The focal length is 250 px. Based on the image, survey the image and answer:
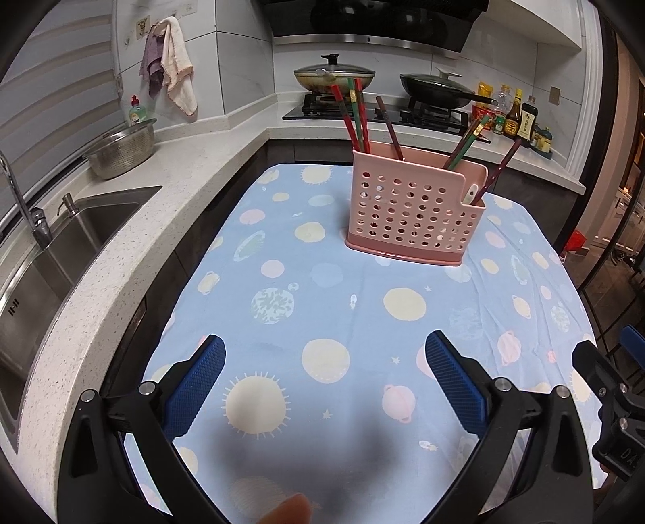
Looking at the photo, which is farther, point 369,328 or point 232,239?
point 232,239

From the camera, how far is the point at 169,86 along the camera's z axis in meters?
0.518

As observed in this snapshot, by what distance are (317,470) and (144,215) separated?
43.4 cm

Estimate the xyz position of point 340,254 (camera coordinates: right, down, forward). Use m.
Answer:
(0.025, -0.011, 0.352)

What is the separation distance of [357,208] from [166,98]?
2.623 feet

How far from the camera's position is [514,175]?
656 millimetres

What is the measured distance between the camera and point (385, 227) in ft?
1.066

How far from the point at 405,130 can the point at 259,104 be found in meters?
0.620

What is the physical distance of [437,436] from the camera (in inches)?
6.92

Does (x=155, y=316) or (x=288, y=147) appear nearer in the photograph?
(x=155, y=316)

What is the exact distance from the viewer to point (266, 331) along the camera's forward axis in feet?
0.860

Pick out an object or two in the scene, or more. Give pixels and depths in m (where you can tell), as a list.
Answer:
- steel colander (123, 151): 0.475 m
- steel sink (73, 242)

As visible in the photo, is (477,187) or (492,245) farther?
(492,245)

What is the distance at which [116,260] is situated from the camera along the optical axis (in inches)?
10.11

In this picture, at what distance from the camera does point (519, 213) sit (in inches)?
17.82

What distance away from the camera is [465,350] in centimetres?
24.0

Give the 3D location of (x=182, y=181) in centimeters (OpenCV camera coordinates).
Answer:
(-27.7, -15.6, 41.4)

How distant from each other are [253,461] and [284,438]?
1.52 inches
